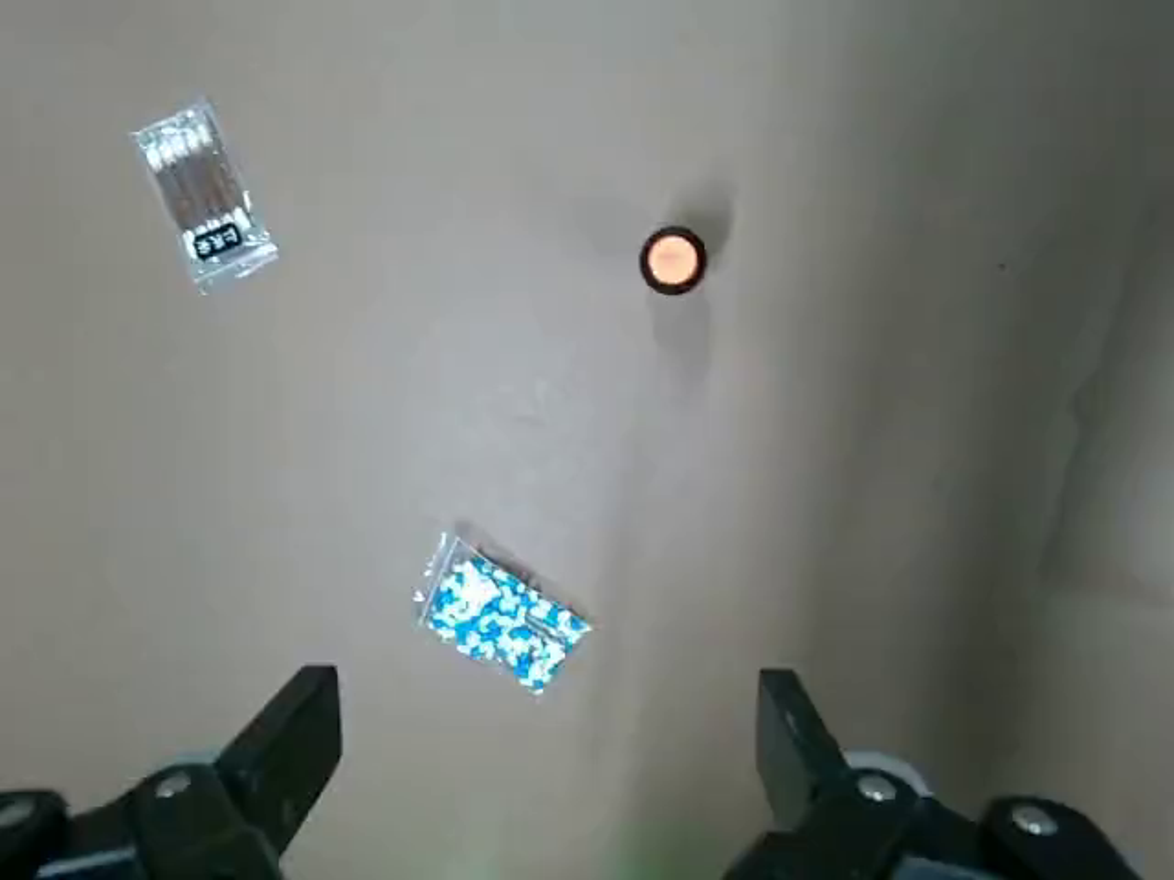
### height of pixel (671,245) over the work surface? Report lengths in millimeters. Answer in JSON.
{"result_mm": 85}

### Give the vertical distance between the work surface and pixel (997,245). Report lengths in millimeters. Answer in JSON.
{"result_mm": 0}

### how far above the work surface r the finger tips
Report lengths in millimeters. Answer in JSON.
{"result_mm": 421}

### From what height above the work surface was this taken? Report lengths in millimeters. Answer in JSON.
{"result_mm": 559}

